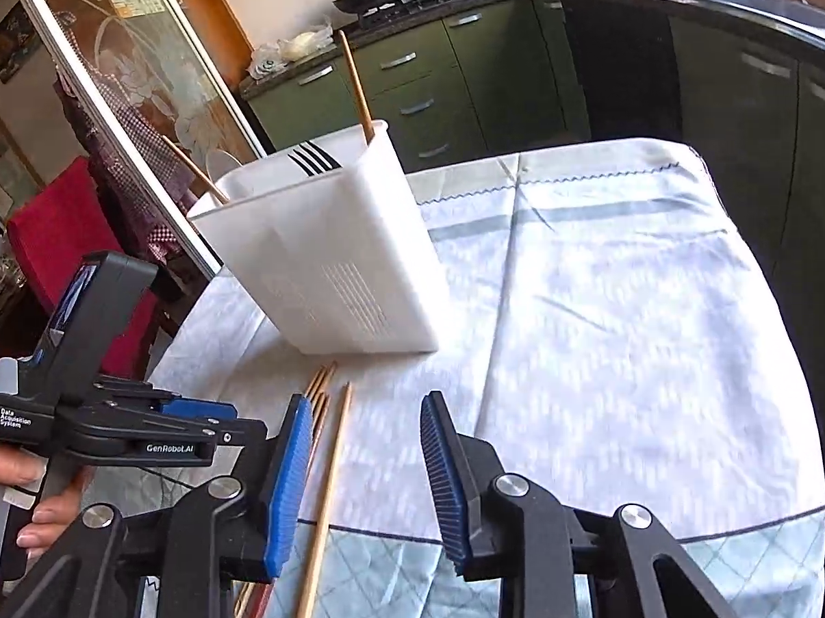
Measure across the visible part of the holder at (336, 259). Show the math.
Real size ≈ 16.4 cm
Opposite edges: (280, 152), (359, 352)
Size in pixels = √((359 - 280)² + (352 - 152)²) = 215 px
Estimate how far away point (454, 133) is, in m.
1.739
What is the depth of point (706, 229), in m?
0.261
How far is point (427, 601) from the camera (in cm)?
18.5
